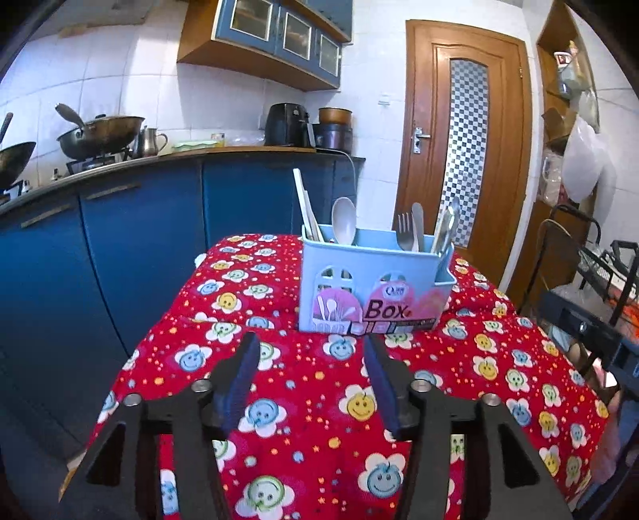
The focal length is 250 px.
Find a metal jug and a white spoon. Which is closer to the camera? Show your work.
Metal jug: at (145, 147), depth ≈ 73.7 cm
White spoon: at (342, 215), depth ≈ 27.3 cm
Comparison: 27.3 < 73.7
Closer to the camera: white spoon
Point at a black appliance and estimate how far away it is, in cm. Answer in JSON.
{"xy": [289, 127], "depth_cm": 115.4}
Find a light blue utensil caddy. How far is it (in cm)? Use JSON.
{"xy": [367, 286], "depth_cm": 25.1}
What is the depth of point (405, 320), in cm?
28.1
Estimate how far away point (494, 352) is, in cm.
24.1
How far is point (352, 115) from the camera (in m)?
1.47
